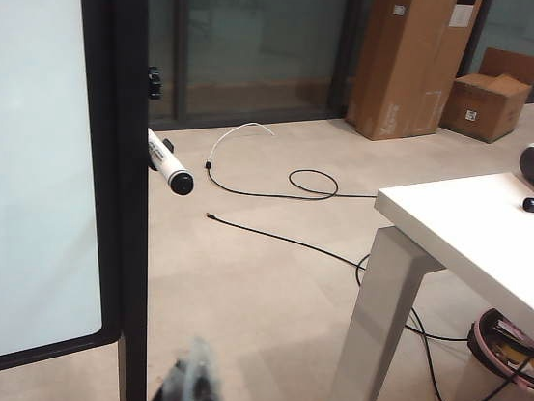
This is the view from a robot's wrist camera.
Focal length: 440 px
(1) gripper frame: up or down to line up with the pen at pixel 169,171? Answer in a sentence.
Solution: To aim directly at the pen at pixel 169,171, the end effector must shift, in its own frame, down.
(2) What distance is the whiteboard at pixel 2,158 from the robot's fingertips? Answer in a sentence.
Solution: Distance from the claw tips to the whiteboard at pixel 2,158 is estimated at 23.7cm.
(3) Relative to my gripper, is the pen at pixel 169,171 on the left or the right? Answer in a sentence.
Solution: The side of the gripper that the pen at pixel 169,171 is on is the left.
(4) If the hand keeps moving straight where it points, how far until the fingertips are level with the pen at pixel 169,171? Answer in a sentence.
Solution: The approach-axis offset between the TCP and the pen at pixel 169,171 is 17.8cm.
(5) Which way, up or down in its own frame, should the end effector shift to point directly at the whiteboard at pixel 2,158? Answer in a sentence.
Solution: In gripper coordinates, the vertical direction toward the whiteboard at pixel 2,158 is down.
